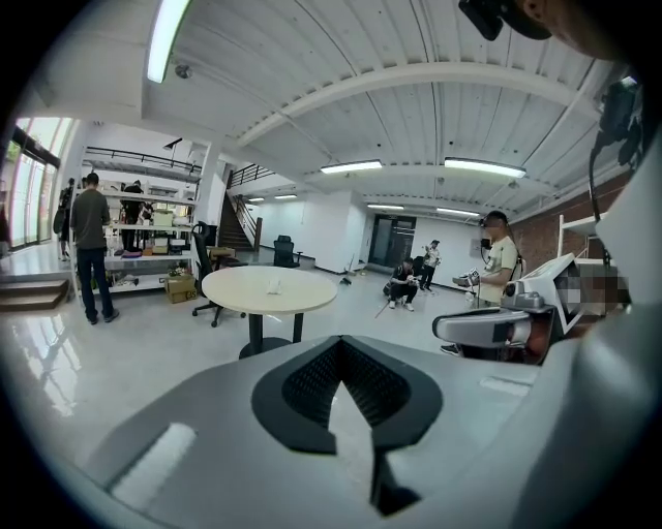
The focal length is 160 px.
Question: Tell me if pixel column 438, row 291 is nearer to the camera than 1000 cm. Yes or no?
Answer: Yes

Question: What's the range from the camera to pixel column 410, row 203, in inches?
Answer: Around 177.6 in

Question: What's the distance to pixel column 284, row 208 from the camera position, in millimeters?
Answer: Around 6107 mm

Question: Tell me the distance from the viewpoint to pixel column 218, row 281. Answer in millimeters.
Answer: Around 914 mm

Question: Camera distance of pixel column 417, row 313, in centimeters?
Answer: Around 277.8 cm

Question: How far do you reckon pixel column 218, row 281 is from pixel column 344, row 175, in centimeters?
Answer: Around 367.2 cm

